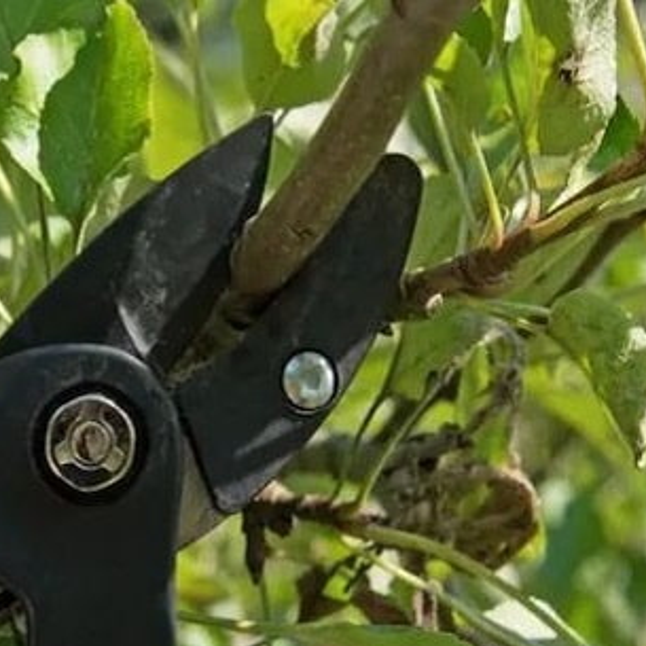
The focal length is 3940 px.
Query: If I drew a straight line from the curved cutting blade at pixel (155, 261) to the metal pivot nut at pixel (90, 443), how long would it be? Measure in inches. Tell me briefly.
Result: Somewhere around 1.1 inches.
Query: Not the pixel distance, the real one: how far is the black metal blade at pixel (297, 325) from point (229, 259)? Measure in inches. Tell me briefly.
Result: Straight line: 0.5 inches.
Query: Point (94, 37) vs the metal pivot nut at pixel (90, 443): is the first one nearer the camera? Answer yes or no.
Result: no
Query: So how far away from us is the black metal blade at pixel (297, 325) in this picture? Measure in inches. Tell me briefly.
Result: It's about 21.8 inches away.
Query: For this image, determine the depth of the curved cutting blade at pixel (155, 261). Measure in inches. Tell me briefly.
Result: Approximately 21.6 inches.
